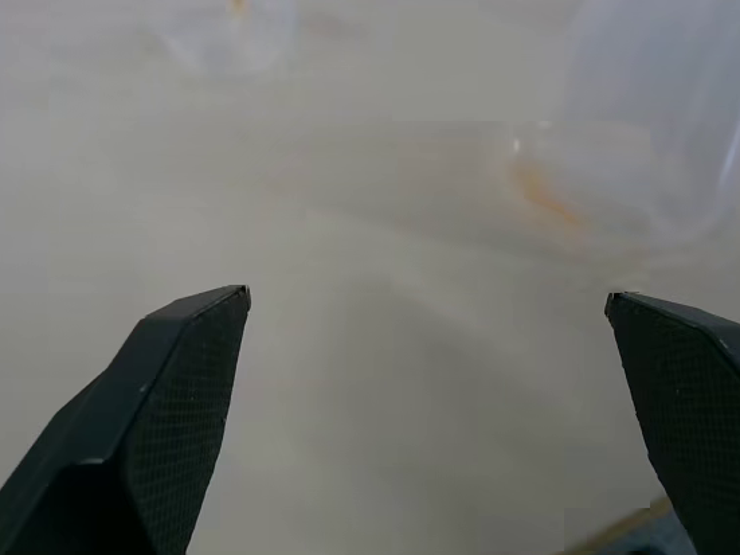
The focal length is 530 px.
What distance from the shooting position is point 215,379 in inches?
3.27

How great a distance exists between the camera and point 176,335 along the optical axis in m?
0.07

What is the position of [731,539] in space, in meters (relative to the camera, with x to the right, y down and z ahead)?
(0.045, 0.033, 0.064)

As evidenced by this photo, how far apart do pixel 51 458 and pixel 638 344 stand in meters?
0.09

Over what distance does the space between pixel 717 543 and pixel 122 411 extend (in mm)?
76

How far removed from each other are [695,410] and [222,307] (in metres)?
0.07

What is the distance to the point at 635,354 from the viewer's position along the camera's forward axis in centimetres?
9.0

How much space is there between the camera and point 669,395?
3.10 inches

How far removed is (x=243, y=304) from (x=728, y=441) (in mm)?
79

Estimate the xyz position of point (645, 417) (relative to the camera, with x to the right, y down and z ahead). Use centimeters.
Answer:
(4.6, 2.3, 8.6)

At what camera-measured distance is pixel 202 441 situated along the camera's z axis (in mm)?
77

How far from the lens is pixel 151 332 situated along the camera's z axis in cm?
7.2

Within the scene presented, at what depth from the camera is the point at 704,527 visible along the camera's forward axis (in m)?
0.07

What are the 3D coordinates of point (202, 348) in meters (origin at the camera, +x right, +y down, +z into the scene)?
(-0.024, 0.010, 0.077)

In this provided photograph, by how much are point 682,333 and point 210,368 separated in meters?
0.07

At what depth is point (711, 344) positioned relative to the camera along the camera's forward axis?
6.9 centimetres

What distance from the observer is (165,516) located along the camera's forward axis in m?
0.07
